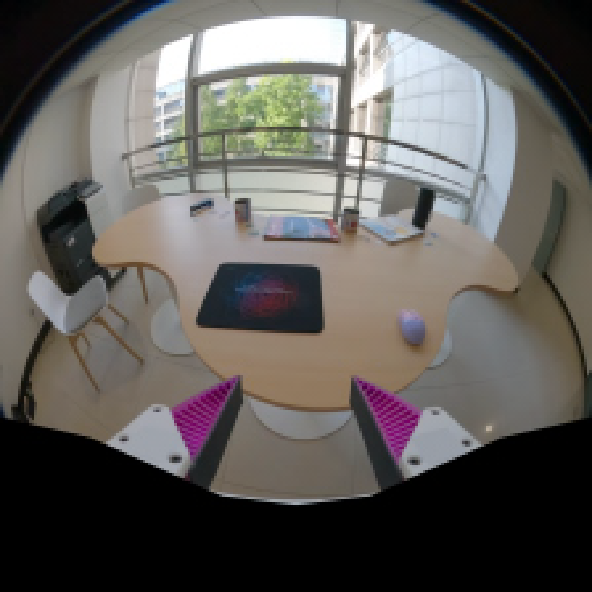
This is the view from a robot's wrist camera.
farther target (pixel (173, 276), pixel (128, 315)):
Pixel (128, 315).
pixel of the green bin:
No green bin in this image.
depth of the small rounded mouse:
48 cm.
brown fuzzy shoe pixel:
Brown fuzzy shoe not found.
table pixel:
(159, 252)
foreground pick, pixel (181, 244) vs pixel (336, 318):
Pixel (336, 318).
